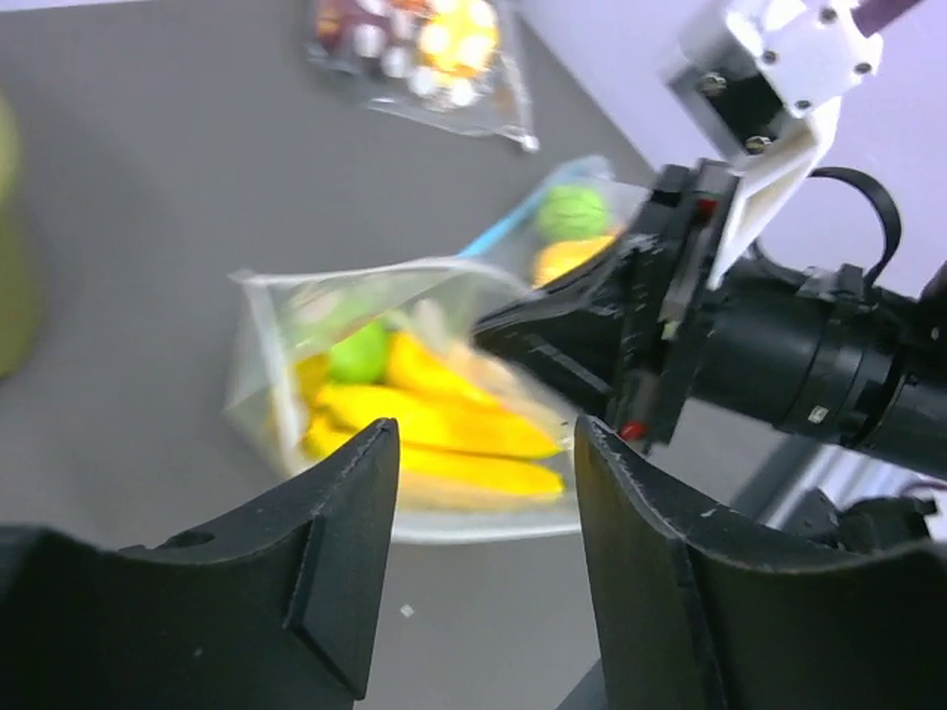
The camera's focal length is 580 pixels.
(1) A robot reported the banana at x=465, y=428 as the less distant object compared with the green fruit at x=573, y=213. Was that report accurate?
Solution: Yes.
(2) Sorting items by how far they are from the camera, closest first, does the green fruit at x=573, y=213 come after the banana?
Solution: Yes.
